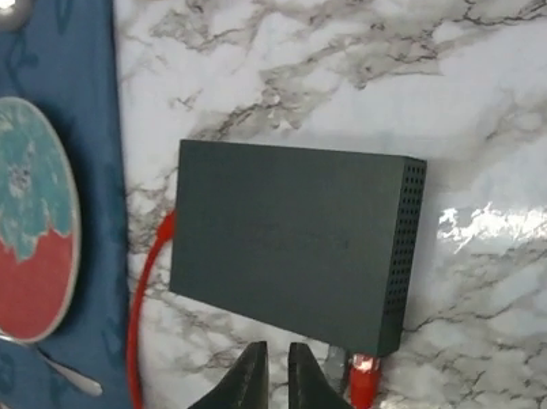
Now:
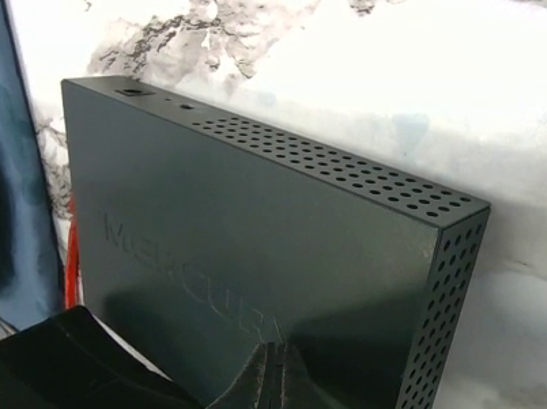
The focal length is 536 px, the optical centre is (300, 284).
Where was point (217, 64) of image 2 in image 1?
[277, 125]
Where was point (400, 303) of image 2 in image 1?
[390, 199]
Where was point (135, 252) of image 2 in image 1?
[222, 231]
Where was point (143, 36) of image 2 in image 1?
[228, 118]
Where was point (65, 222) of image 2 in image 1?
[140, 255]
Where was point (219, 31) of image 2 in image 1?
[280, 108]
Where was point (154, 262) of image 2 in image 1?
[237, 233]
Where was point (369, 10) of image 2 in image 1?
[363, 87]
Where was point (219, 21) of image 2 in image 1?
[281, 103]
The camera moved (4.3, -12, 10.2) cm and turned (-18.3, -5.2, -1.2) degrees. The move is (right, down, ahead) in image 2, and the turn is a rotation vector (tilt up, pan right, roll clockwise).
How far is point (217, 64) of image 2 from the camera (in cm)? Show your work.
Match in image 1: (277, 125)
Lens distortion: small
Corrected for the turn = (277, 125) rotated by (18.3, 5.2, 1.2) degrees = (332, -89)
Shift in y = -89 - 64 = -153 px
Pixels from centre = -89 - 284 = -373 px
Depth = (focal length * move down - pixels from centre * move ahead) / shift = (536 * (-12) - (-373) * 10.2) / (-153) = (-6432 - (-3804.6)) / (-153) = -2627.4 / (-153) = 17.2 cm
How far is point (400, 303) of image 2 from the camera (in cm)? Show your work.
Match in image 1: (390, 199)
Lens distortion: small
Corrected for the turn = (390, 199) rotated by (18.3, 5.2, 1.2) degrees = (459, 6)
Shift in y = 6 - 303 = -297 px
Pixels from centre = 6 - 284 = -278 px
Depth = (focal length * move down - pixels from centre * move ahead) / shift = (536 * (-12) - (-278) * 10.2) / (-297) = (-6432 - (-2835.6)) / (-297) = -3596.4 / (-297) = 12.1 cm
